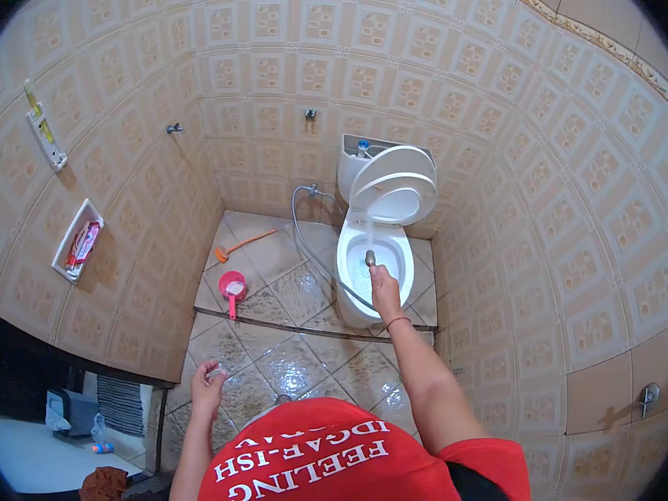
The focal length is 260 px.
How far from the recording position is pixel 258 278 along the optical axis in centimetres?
144.3

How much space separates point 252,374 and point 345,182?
1.061 metres

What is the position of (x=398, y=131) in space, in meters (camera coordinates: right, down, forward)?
(0.303, -0.556, 1.080)

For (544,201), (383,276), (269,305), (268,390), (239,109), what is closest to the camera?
(383,276)

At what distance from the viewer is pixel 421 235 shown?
177.9 cm

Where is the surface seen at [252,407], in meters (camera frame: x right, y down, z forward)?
(-0.407, 0.795, 1.078)

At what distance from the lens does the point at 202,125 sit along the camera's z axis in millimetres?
1078

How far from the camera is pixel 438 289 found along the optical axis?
1.508 meters

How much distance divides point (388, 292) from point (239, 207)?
138.6 centimetres

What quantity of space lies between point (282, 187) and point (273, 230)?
31.5 centimetres

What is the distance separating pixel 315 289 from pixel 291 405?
106.5 centimetres

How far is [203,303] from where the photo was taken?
1299mm

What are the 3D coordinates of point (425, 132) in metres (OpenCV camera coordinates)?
(0.430, -0.553, 1.061)

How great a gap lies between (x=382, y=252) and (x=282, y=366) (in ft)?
2.592

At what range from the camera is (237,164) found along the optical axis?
4.443 feet

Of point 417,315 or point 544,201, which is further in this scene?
point 417,315

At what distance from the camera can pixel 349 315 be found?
3.842 ft

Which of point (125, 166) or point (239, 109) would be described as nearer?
point (125, 166)

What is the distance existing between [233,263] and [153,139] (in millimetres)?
905

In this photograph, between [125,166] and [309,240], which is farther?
[309,240]

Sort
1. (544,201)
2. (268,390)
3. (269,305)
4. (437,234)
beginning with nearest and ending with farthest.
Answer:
(544,201) < (268,390) < (269,305) < (437,234)

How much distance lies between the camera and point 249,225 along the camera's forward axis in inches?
64.18

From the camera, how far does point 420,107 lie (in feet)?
3.116
